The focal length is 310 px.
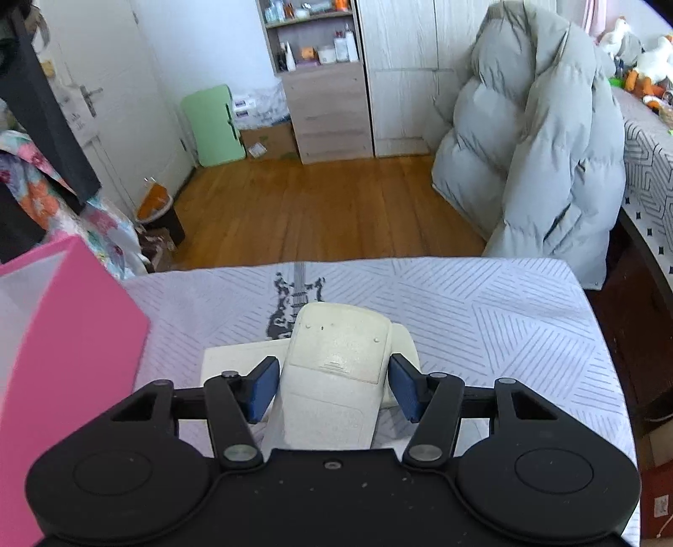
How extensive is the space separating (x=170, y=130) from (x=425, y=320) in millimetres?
2271

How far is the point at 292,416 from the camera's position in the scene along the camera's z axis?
0.12 meters

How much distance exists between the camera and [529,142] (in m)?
0.45

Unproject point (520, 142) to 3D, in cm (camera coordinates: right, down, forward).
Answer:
(39.2, -31.3, 51.2)

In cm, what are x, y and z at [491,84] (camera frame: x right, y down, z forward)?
(37.6, -49.0, 54.9)

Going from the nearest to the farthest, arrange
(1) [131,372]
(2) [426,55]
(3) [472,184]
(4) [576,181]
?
(1) [131,372], (4) [576,181], (3) [472,184], (2) [426,55]

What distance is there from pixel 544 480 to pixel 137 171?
1998 millimetres

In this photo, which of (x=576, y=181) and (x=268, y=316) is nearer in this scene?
(x=268, y=316)

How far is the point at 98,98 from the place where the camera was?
1.06 meters

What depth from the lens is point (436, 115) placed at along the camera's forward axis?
98.8 cm

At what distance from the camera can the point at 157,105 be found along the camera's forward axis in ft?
5.21

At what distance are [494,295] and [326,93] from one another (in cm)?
169.9

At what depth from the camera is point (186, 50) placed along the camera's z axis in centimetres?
146.3

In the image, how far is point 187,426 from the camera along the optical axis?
0.18 meters

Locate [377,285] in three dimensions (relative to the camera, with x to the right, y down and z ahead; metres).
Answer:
(0.035, -0.006, 0.238)

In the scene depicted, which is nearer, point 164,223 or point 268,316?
point 268,316

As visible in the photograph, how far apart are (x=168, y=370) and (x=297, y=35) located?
6.348ft

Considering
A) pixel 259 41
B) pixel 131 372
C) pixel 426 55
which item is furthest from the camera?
pixel 259 41

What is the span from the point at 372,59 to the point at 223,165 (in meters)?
1.30

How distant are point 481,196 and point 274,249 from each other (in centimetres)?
94.5

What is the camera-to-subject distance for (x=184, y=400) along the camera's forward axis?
85 millimetres

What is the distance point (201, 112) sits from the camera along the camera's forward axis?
1.82 meters

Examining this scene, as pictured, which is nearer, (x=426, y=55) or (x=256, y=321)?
(x=256, y=321)
